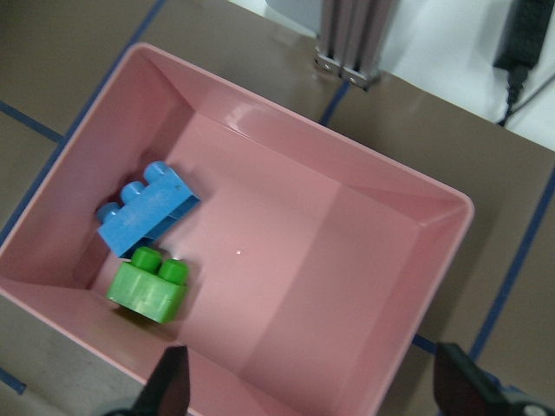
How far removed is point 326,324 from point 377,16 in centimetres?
28.6

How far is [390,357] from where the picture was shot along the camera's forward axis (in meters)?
0.305

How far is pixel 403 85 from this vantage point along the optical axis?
43.3cm

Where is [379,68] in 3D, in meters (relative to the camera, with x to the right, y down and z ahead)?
(0.104, -0.147, 0.431)

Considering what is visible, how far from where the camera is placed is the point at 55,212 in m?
0.363

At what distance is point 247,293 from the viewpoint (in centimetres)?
40.8

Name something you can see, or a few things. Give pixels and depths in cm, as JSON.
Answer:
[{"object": "light-blue block", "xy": [143, 212], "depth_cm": 39.6}, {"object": "box", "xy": [286, 139], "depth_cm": 38.5}, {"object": "green block", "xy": [149, 290], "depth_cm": 38.6}]

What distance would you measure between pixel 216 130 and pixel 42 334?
0.928 ft

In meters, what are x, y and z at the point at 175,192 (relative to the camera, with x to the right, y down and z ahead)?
(-0.106, -0.012, 0.396)

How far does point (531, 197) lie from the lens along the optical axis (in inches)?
15.93

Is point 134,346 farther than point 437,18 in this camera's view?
No

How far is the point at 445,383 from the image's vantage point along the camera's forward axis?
13.6 centimetres

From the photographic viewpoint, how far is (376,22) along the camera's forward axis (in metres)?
0.344

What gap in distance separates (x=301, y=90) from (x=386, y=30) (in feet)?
0.374

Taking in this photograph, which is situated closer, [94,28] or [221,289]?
[221,289]

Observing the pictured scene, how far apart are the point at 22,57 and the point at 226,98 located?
29.5cm

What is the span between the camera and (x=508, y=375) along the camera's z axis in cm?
37.9

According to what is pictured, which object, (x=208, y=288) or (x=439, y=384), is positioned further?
(x=208, y=288)
